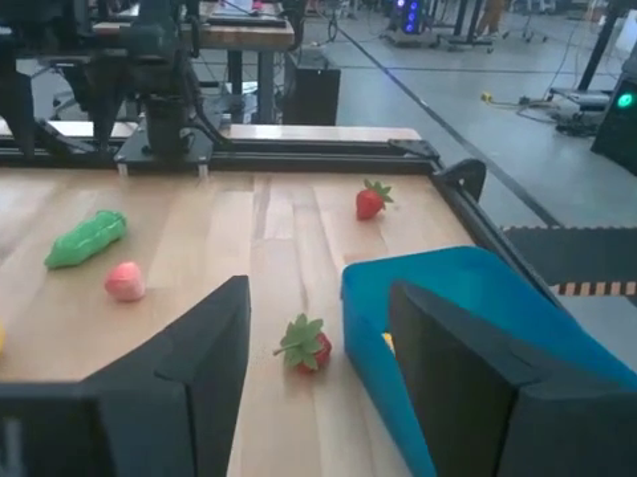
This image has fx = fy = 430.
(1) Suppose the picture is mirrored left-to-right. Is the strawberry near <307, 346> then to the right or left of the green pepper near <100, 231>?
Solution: left
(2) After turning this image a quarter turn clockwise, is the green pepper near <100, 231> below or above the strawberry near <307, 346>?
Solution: above
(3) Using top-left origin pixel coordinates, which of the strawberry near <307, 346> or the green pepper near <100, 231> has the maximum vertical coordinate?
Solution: the strawberry
